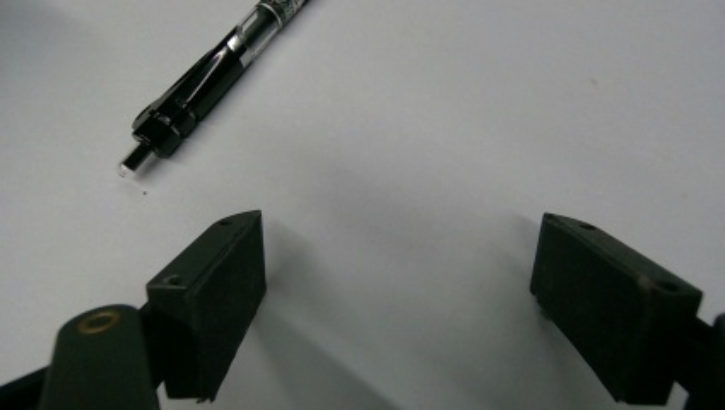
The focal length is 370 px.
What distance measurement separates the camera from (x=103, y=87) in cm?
13.5

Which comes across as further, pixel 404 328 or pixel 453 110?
pixel 453 110

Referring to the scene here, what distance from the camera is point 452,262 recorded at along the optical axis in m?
0.095

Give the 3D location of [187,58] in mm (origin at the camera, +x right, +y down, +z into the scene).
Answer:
(-67, -56, 141)

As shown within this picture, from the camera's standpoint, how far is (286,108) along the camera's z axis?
0.130m

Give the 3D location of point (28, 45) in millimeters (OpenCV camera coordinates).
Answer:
(-130, -62, 144)

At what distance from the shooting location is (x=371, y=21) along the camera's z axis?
150mm

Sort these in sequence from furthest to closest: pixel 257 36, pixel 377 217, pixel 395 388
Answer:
pixel 257 36 > pixel 377 217 > pixel 395 388

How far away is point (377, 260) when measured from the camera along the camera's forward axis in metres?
0.107

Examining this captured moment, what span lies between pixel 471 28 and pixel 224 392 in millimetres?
152

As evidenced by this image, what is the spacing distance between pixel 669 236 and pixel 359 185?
9.4 centimetres

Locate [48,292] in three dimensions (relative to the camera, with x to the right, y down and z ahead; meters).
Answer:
(-0.081, 0.023, 0.096)

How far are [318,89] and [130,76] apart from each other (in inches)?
2.79

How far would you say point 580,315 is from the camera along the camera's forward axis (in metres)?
0.072

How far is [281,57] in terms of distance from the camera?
141mm

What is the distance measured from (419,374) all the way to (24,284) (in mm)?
112

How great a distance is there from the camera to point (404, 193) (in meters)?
0.110

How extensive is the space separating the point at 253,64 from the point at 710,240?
0.526 ft

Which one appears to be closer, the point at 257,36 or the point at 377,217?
the point at 377,217

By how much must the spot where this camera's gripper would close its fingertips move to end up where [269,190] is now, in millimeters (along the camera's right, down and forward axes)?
(-38, -11, 4)

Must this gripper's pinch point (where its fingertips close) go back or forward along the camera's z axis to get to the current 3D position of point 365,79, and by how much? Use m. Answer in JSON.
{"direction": "forward", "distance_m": 0.024}

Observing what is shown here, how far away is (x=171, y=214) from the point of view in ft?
0.330

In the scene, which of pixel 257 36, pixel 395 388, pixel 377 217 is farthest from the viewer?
pixel 257 36

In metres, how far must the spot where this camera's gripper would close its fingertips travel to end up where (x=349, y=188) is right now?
0.018

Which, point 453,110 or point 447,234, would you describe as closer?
point 447,234

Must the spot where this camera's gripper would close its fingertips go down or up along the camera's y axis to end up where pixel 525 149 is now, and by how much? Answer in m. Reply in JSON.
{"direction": "up", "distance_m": 0.025}

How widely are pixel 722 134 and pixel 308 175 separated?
141mm
